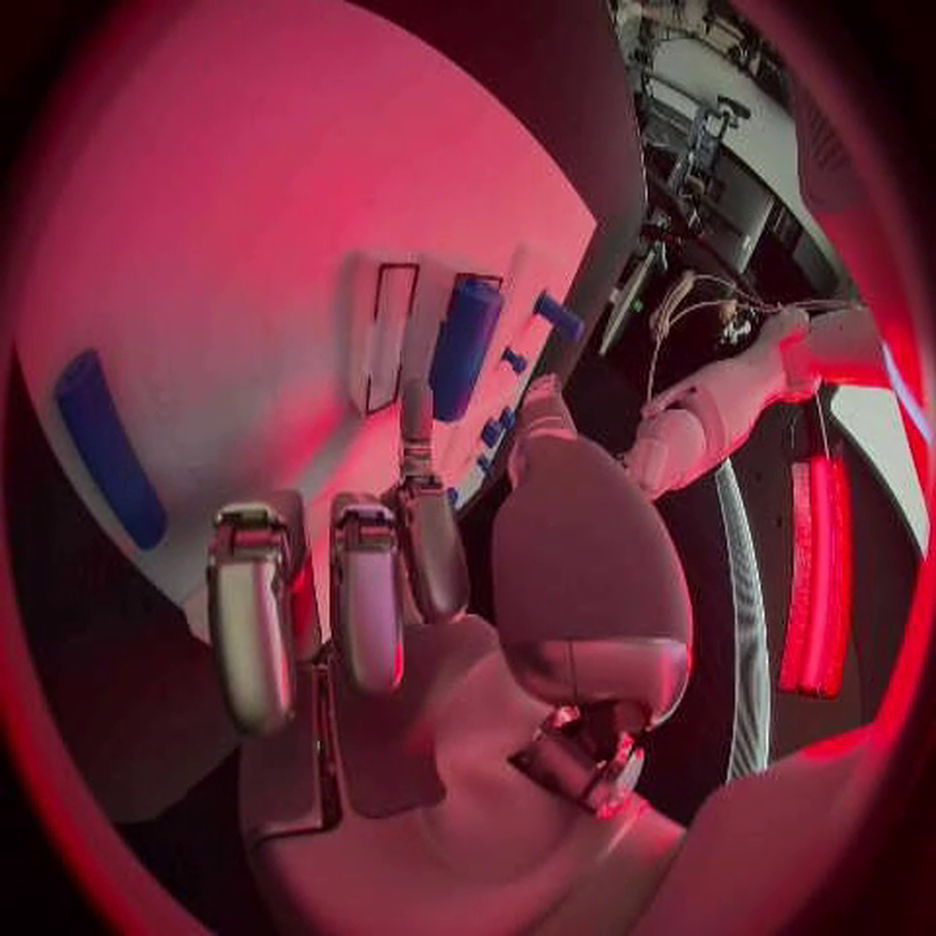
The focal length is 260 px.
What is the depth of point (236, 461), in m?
0.079
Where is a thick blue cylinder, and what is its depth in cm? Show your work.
Position in the image: (463, 342)
Opposite edges: (438, 342), (484, 357)
Apparent size = sqrt((484 - 438)^2 + (357 - 342)^2) = 48 px
True size ≈ 2.3 cm
Distance = focal length * true size / apparent size = 260 * 2.3 / 48 = 12.5 cm
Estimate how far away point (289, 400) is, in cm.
8.9
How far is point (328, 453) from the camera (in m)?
0.122
